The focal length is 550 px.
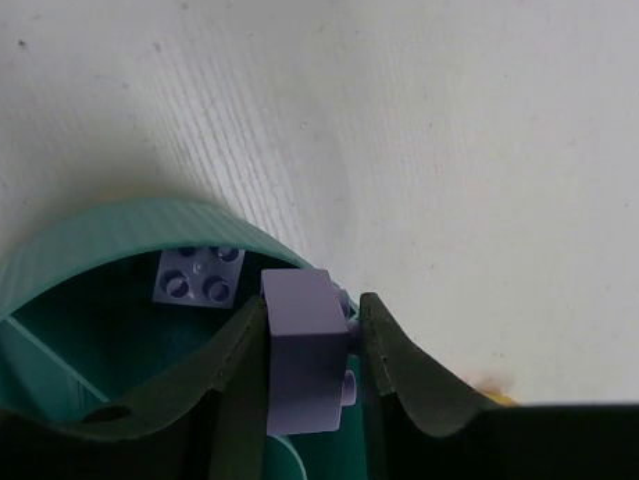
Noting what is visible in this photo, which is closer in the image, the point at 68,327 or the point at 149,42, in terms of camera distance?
the point at 68,327

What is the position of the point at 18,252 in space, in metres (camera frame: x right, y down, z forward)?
(-0.111, 0.005, 0.204)

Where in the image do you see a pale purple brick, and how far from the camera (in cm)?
[302,363], 13.3 cm

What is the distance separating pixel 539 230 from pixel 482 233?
0.156 ft

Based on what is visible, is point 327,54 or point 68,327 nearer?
point 68,327

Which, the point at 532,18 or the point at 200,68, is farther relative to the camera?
the point at 532,18

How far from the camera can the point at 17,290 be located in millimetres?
149

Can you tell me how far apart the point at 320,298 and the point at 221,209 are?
122 mm

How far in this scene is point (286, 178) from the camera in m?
0.263

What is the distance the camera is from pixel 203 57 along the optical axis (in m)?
0.232

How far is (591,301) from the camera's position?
1.267ft

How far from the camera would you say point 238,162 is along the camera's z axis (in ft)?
0.822

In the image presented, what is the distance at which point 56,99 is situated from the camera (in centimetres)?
21.4

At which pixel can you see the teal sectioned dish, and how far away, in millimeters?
(57,274), 143 millimeters

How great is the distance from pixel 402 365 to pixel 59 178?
18.0 cm

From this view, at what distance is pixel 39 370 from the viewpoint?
0.702 ft

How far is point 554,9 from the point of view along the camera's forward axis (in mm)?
303

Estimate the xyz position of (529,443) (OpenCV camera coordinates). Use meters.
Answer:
(0.012, 0.012, 0.032)

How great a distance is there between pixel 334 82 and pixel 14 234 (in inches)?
5.99
